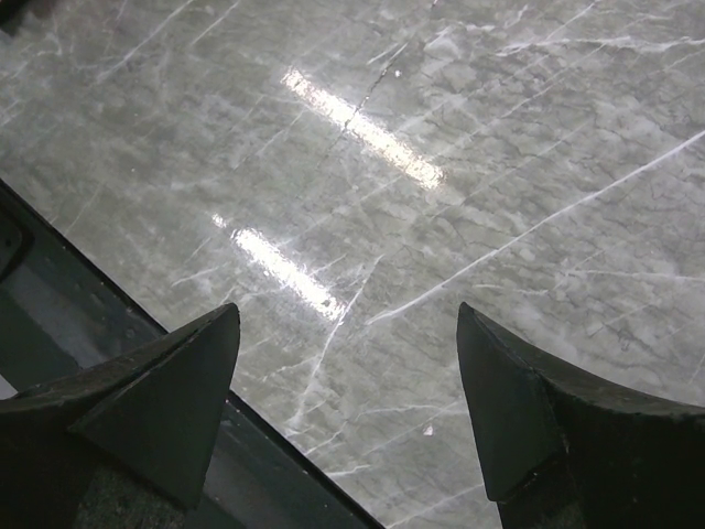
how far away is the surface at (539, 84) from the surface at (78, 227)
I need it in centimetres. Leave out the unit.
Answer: 36.4
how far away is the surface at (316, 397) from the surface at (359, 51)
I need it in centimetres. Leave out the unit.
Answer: 24.7
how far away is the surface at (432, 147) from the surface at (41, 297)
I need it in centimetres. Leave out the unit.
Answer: 33.5
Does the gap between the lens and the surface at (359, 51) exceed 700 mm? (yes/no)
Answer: No.
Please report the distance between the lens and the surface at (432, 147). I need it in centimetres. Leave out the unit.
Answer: 29.3
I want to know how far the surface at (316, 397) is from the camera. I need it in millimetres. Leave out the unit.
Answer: 307
